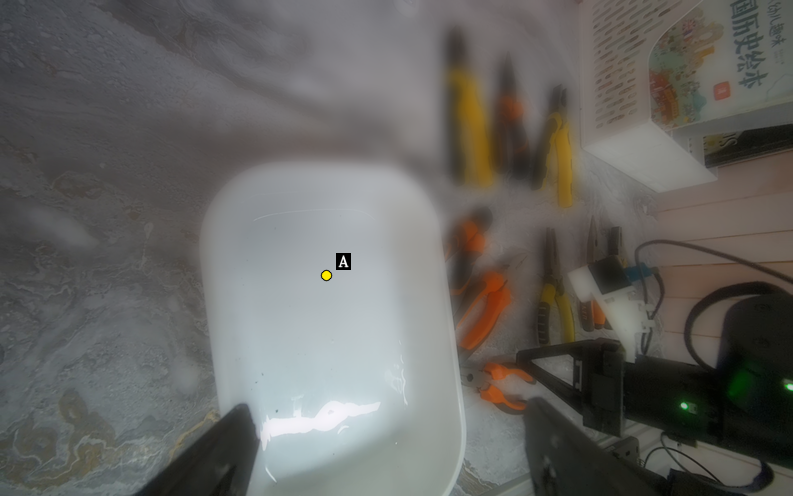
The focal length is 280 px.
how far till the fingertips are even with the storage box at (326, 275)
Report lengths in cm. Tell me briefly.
About 14.1 centimetres along the axis.
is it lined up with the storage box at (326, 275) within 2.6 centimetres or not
No
